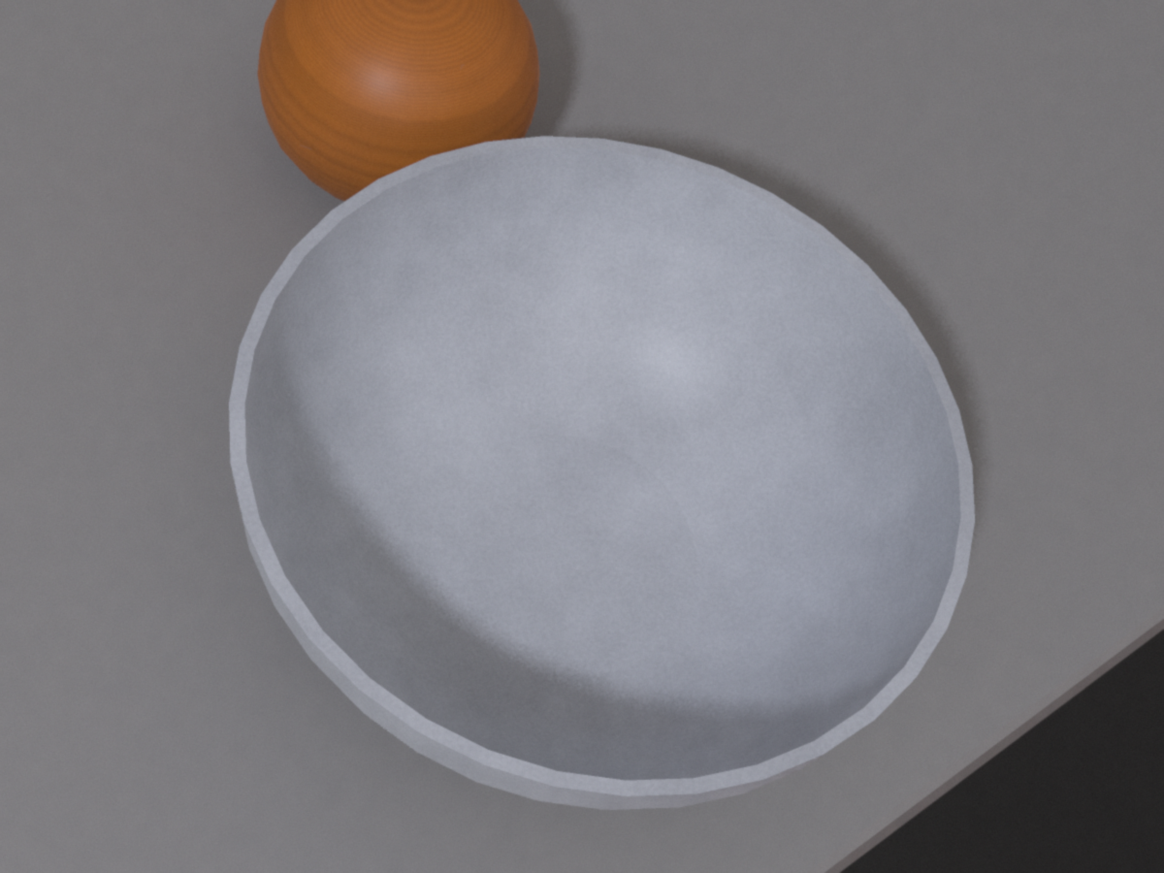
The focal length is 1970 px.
The bowl at (598, 472) is how far from pixel (431, 40) in cm? Just the number.
10.3

Pixel (404, 48) is how far from pixel (970, 396) in cm? Just the number.
16.3

Pixel (651, 675) is how far from pixel (99, 372) in cm? Just the number.
14.0

Pixel (1036, 603) is how far from pixel (719, 115) in cm? Just the number.
15.2

Where along the depth axis is the bowl at (598, 472), counting from the camera in cm? Just the number.
44.8

Compute the depth of pixel (99, 372) in camera coordinates. Use cm. Just the number.
44.0

